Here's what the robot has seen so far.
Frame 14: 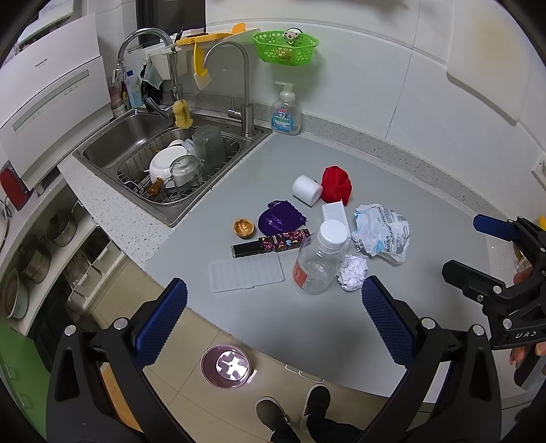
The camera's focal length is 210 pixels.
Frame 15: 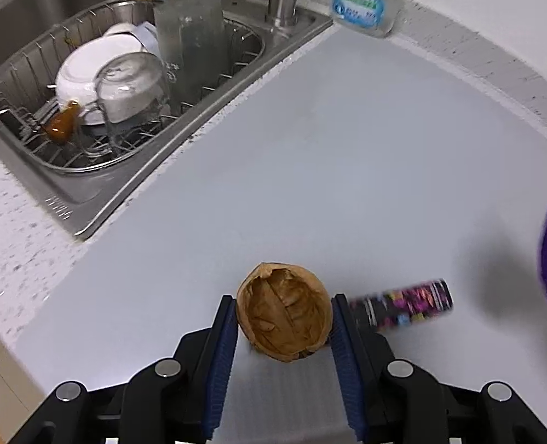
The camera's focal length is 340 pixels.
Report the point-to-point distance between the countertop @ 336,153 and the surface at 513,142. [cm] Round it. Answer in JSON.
{"value_cm": 23}

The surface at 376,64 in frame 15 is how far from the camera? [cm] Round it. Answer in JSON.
{"value_cm": 34}

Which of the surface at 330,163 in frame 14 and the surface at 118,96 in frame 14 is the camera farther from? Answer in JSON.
{"value": "surface at 118,96 in frame 14"}

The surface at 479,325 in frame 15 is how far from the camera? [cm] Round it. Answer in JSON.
{"value_cm": 20}

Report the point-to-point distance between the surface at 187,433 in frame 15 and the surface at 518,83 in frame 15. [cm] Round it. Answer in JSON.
{"value_cm": 50}

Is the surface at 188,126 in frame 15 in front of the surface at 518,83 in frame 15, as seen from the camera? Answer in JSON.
{"value": true}

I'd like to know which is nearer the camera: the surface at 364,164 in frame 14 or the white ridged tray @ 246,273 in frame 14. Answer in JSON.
{"value": "white ridged tray @ 246,273 in frame 14"}

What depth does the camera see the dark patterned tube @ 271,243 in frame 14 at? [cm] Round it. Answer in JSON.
{"value_cm": 32}

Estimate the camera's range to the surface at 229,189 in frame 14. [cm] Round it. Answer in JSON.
{"value_cm": 42}

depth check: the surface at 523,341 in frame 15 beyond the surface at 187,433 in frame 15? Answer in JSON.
{"value": true}

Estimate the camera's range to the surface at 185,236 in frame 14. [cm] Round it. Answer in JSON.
{"value_cm": 34}

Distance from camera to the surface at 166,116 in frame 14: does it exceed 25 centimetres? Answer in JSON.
{"value": true}

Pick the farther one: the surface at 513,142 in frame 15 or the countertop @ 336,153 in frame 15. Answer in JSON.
{"value": "surface at 513,142 in frame 15"}

